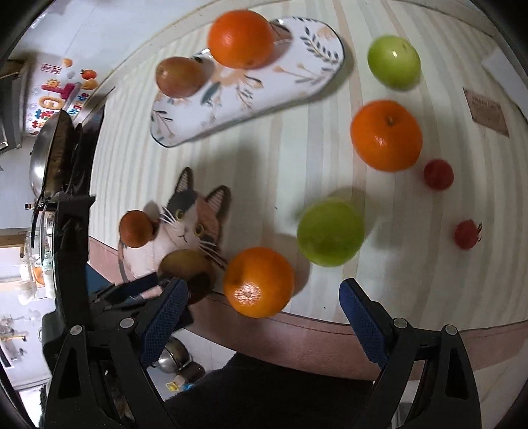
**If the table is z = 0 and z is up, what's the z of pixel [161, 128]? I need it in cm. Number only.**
2.0

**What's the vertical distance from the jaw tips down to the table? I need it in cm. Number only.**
7.2

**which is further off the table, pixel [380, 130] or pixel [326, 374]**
pixel [380, 130]

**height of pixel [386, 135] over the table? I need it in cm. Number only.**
4.4

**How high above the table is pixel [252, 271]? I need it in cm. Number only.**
4.5

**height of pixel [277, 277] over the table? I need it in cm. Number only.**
3.8

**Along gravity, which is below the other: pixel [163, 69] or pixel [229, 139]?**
pixel [229, 139]

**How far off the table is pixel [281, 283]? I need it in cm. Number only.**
3.7

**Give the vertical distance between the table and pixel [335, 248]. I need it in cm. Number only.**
5.0

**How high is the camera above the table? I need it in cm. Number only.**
19.1

